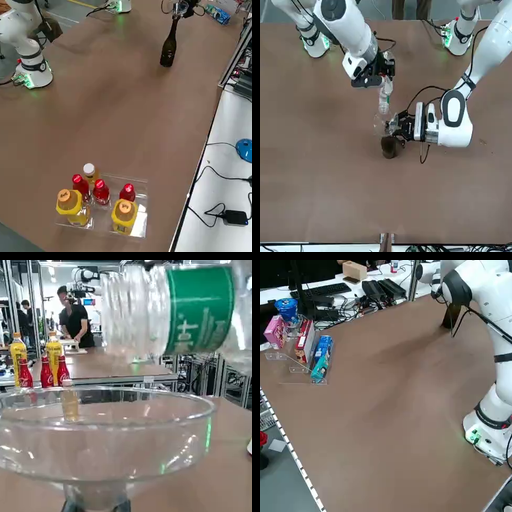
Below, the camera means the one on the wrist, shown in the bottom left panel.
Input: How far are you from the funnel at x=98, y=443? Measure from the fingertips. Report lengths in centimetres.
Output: 7.0
